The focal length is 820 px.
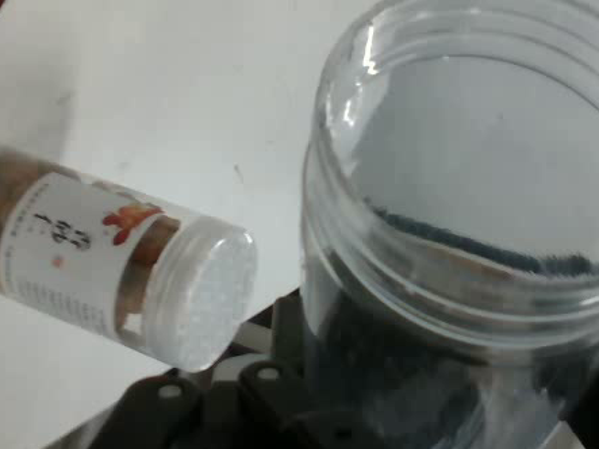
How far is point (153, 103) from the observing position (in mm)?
469

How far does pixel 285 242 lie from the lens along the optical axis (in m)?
0.723

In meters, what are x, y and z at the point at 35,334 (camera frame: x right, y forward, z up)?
(-0.140, 0.434, -0.059)

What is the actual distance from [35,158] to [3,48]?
0.051m

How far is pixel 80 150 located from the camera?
16.60 inches

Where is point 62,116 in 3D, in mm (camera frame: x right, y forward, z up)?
(-115, 401, 52)

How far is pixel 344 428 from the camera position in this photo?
0.115 m

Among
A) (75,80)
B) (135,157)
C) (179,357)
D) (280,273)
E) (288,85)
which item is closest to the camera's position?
(179,357)

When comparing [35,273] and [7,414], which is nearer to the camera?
[35,273]

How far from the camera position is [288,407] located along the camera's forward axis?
12.8 cm

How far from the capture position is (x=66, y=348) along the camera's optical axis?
0.465 meters

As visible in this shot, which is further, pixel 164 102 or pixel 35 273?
pixel 164 102

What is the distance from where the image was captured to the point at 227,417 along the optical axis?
0.139 metres

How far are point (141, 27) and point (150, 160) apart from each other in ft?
0.267

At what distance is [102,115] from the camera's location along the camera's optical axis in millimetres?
429

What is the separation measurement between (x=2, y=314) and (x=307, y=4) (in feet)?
1.104

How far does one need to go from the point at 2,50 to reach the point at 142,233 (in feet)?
0.342

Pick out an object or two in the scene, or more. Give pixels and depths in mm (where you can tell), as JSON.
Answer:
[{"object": "clear plastic jar", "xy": [500, 238]}, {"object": "brown-filled jar", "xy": [102, 258], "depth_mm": 325}]
